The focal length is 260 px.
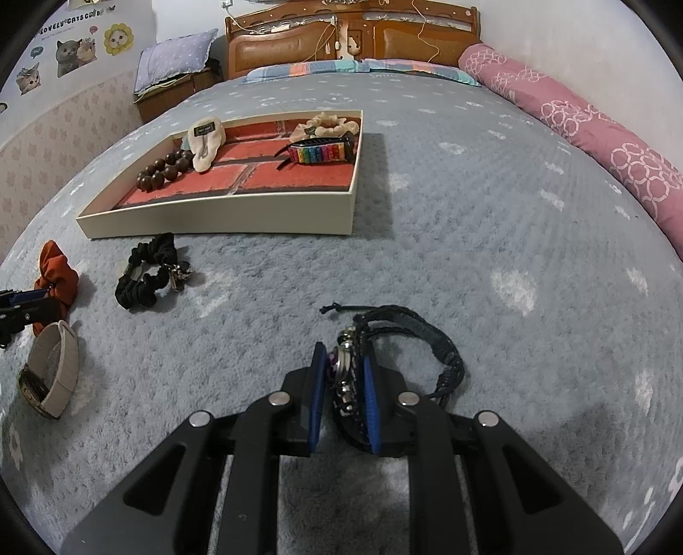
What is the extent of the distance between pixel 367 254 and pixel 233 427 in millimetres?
132

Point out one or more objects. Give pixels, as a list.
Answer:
- beige watch band (51, 371)
- wooden headboard (350, 38)
- pink rolled quilt (598, 141)
- black braided bracelet (409, 337)

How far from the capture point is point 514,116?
19.94 inches

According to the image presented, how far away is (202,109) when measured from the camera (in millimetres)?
658

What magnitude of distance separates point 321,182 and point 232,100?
0.788 metres

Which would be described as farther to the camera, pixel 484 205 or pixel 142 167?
pixel 142 167

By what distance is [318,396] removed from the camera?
8.3 cm

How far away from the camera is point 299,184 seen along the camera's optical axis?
23.0cm

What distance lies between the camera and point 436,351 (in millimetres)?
120

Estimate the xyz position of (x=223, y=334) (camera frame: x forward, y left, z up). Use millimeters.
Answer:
(136, 67, -30)

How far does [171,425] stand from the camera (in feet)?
0.324

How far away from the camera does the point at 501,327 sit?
127mm

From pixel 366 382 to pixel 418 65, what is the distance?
1591mm

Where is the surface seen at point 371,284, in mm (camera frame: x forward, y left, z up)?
(156, -17, -2)

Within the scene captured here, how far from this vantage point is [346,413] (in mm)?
97

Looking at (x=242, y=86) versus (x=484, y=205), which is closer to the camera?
(x=484, y=205)

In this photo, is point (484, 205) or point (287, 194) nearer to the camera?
point (287, 194)

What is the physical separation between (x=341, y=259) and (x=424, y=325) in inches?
2.75
